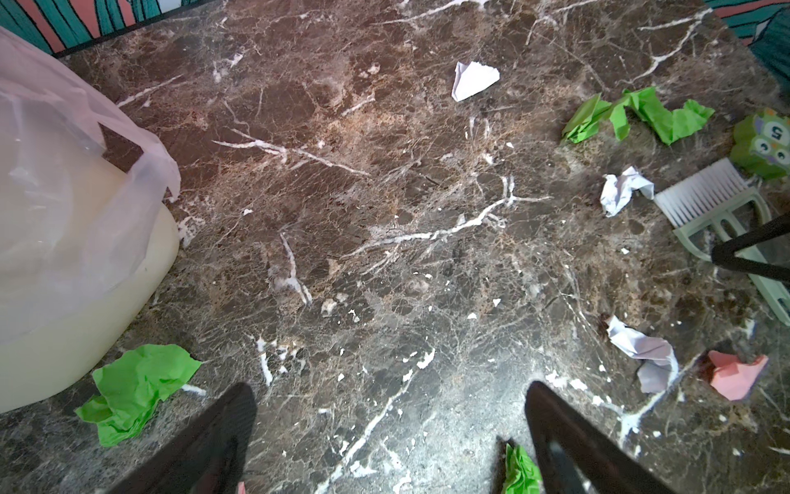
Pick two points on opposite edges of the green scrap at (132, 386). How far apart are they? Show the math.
Actual size ≈ 5.2 cm
Edge pixels: (108, 364), (155, 407)
Size in pixels = √((155 - 108)² + (407 - 364)²) = 64 px
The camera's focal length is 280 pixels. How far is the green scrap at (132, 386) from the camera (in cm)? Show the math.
Depth = focal length · actual size / size in pixels = 280 · 5.2 / 64 = 22.8 cm
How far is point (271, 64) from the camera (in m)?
0.320
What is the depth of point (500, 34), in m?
0.345
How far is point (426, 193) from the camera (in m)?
0.293
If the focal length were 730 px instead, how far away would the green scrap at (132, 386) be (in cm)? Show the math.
Depth = focal length · actual size / size in pixels = 730 · 5.2 / 64 = 59.3 cm
